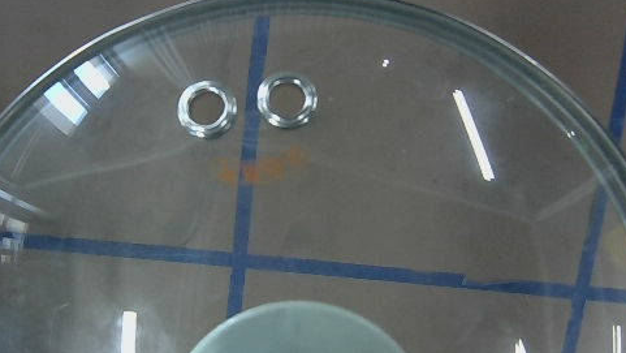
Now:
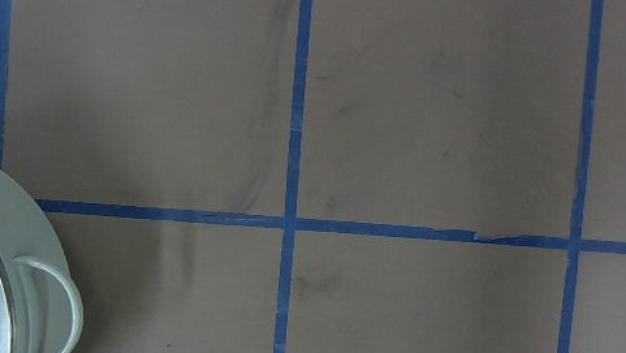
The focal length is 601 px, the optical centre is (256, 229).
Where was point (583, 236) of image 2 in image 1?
[592, 282]
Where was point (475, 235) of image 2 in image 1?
[464, 279]
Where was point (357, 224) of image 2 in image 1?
[321, 263]
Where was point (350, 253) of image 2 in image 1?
[312, 297]
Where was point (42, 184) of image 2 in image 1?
out of view
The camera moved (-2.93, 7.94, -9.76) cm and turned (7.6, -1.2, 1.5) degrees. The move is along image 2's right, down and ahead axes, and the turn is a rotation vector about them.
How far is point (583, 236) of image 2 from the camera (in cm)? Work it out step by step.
In image 1: (592, 282)
Lens distortion: small
Corrected for the turn = (592, 282) rotated by (-7.6, 1.2, -1.5) degrees = (618, 356)
Parallax in y = 356 - 236 = 120 px
Pixels from centre = 356 - 229 = 127 px
Depth = (focal length · move down - pixels from centre · move ahead) / parallax = (601 · 7.94 - 127 · (-9.76)) / 120 = (4771.94 - (-1239.52)) / 120 = 6011.46 / 120 = 50.1 cm
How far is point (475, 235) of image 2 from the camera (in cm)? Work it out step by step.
In image 1: (464, 279)
Lens distortion: small
Corrected for the turn = (464, 279) rotated by (-7.6, 1.2, -1.5) degrees = (485, 356)
Parallax in y = 356 - 235 = 121 px
Pixels from centre = 356 - 229 = 127 px
Depth = (focal length · move down - pixels from centre · move ahead) / parallax = (601 · 7.94 - 127 · (-9.76)) / 121 = (4771.94 - (-1239.52)) / 121 = 6011.46 / 121 = 49.7 cm
